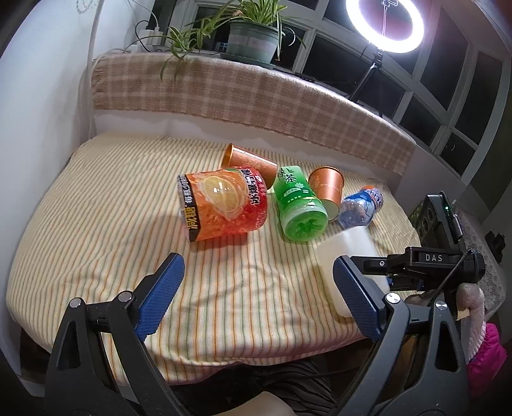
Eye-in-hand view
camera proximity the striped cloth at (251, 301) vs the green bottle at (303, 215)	the striped cloth
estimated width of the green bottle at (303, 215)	5.5 centimetres
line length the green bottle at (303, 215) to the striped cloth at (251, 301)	12.3 centimetres
